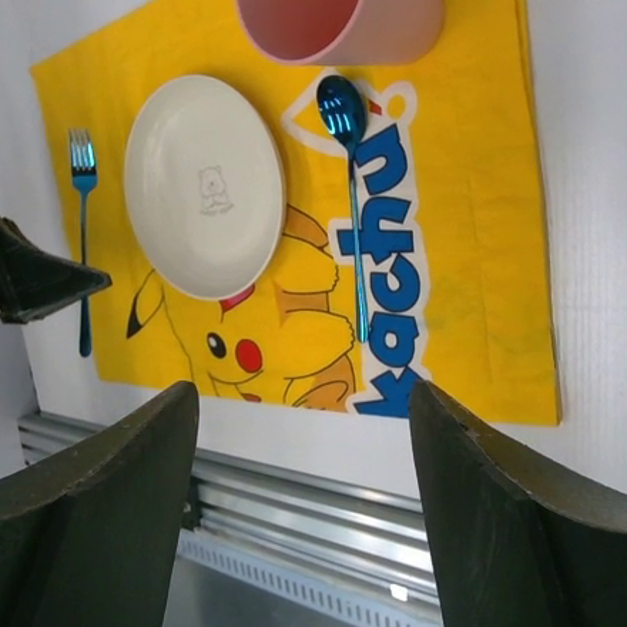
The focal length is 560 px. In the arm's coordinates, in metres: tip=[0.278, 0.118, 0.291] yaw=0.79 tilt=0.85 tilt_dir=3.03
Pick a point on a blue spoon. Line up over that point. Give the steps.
Blue spoon: pixel (339, 101)
Where the gripper would land: (543, 260)
Offset right in the image ~ -0.148 m
Offset up in the image ~ 0.105 m
Image right, in the arm's axes = (cos(yaw), sin(yaw)) = (cos(0.79), sin(0.79)) = (0.704, 0.710)
Image up, in the arm's axes = (-sin(yaw), cos(yaw)) = (-0.710, 0.704)
Move = offset right * image right + offset up * image up = -0.148 * (0.704, 0.710) + 0.105 * (-0.710, 0.704) = (-0.179, -0.031) m
Goal = tip + move = (0.278, 0.118) + (-0.179, -0.031) = (0.099, 0.087) m
Distance to move = sqrt((-0.179)**2 + (-0.031)**2) = 0.182 m
Lined up before the move (within 0.02 m)? 0.182 >= 0.02, so no
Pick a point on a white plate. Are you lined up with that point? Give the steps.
White plate: pixel (204, 184)
Where the gripper would land: (543, 260)
Offset right in the image ~ -0.308 m
Offset up in the image ~ 0.042 m
Image right, in the arm's axes = (cos(yaw), sin(yaw)) = (cos(0.79), sin(0.79)) = (0.704, 0.710)
Image up, in the arm's axes = (-sin(yaw), cos(yaw)) = (-0.710, 0.704)
Move = offset right * image right + offset up * image up = -0.308 * (0.704, 0.710) + 0.042 * (-0.710, 0.704) = (-0.247, -0.189) m
Goal = tip + move = (0.278, 0.118) + (-0.247, -0.189) = (0.031, -0.071) m
Distance to move = sqrt((-0.247)**2 + (-0.189)**2) = 0.311 m
Lined up (within 0.02 m)? 0.311 >= 0.02, so no
